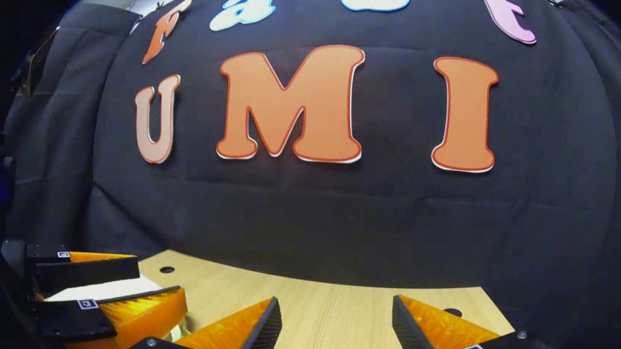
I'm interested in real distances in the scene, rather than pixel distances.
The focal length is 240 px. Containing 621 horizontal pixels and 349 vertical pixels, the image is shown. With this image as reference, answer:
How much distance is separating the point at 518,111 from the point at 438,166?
0.291 metres

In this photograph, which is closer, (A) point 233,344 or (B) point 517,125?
(A) point 233,344

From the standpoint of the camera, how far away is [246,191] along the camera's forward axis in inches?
24.20

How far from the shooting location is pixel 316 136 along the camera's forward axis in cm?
53.9

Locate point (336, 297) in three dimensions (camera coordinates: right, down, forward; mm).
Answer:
(63, 359, 541)

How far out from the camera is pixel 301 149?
55.2cm

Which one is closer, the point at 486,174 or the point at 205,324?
the point at 205,324

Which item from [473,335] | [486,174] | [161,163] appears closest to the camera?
[473,335]

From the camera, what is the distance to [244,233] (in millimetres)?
646

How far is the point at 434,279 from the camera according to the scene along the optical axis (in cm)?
52.0

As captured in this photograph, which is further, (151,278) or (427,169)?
(151,278)

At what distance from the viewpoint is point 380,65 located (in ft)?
1.602

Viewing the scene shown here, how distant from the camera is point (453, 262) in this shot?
498mm

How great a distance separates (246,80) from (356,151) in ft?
1.154

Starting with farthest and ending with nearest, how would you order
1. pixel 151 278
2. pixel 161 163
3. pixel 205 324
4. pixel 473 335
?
pixel 161 163
pixel 151 278
pixel 205 324
pixel 473 335

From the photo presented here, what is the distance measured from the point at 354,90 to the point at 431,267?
534mm

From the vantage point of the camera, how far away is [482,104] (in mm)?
436

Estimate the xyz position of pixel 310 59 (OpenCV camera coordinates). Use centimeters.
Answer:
(-0.5, -32.1, 52.3)

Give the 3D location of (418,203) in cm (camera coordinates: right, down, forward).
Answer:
(24.7, 7.1, 50.4)

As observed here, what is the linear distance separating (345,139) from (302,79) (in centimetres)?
19.9

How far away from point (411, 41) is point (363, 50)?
127mm

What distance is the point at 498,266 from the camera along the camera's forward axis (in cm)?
45.8

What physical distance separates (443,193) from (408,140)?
160mm
